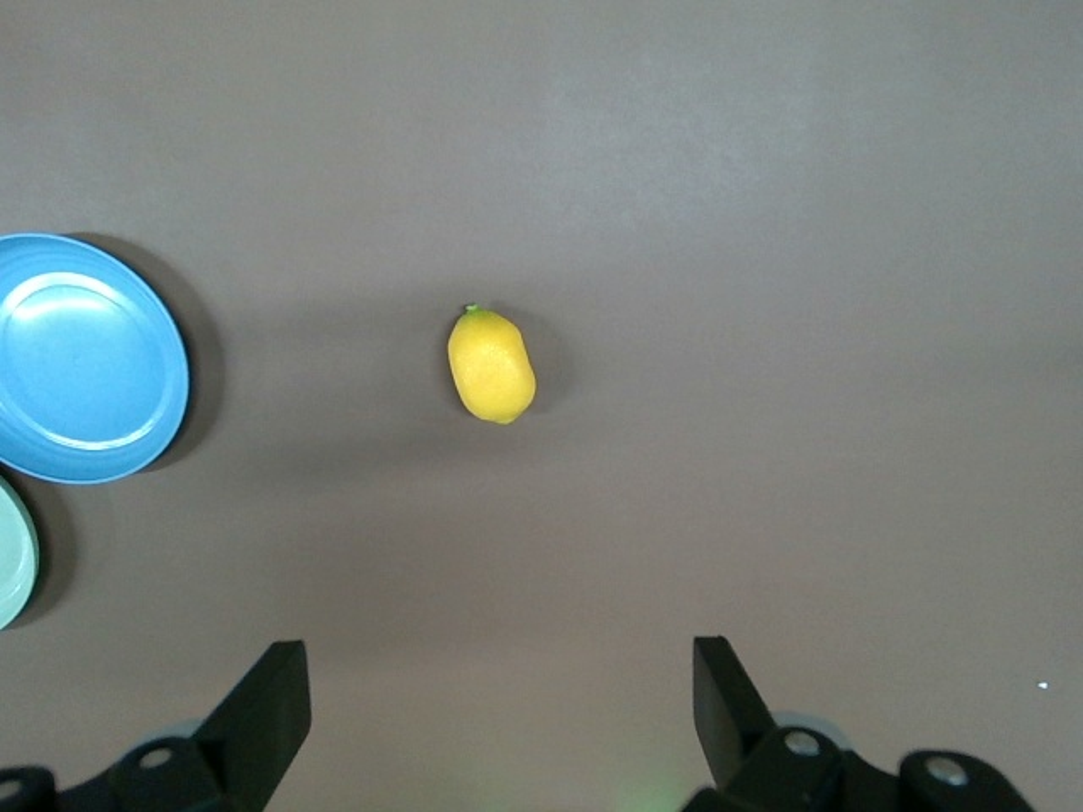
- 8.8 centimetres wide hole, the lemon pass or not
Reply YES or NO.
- YES
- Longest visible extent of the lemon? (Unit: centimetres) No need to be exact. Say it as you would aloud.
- nine centimetres
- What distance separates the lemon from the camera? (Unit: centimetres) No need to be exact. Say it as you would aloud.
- forty-seven centimetres
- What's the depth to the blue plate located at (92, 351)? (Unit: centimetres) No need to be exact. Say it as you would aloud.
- fifty-one centimetres
